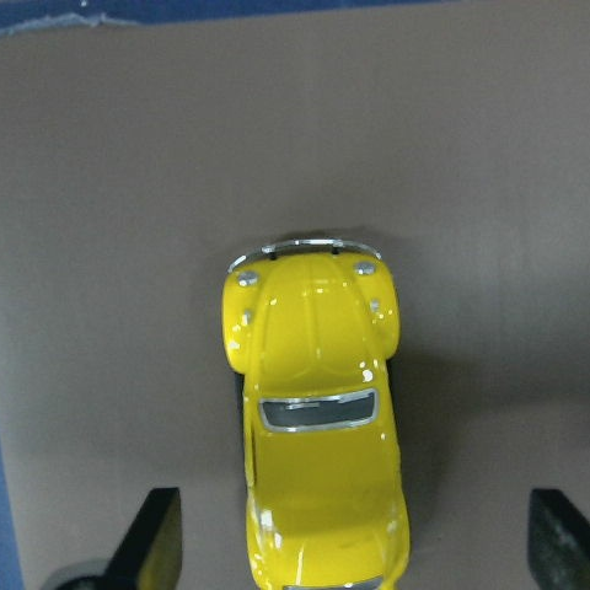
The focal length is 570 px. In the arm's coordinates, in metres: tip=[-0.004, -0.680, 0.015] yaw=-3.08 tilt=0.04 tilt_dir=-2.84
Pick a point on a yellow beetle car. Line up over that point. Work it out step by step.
Yellow beetle car: pixel (310, 310)
Where the gripper would land: (351, 501)
Offset right in the image ~ -0.011 m
Offset up in the image ~ 0.057 m
Image right, in the arm's axes = (cos(yaw), sin(yaw)) = (cos(-3.08), sin(-3.08)) = (-0.998, -0.062)
Image up, in the arm's axes = (-sin(yaw), cos(yaw)) = (0.062, -0.998)
Move = offset right * image right + offset up * image up = -0.011 * (-0.998, -0.062) + 0.057 * (0.062, -0.998) = (0.015, -0.056) m
Goal = tip + move = (-0.004, -0.680) + (0.015, -0.056) = (0.011, -0.736) m
Distance to move = sqrt(0.015**2 + (-0.056)**2) = 0.058 m
Lined up already (within 0.02 m)? 0.058 >= 0.02, so no
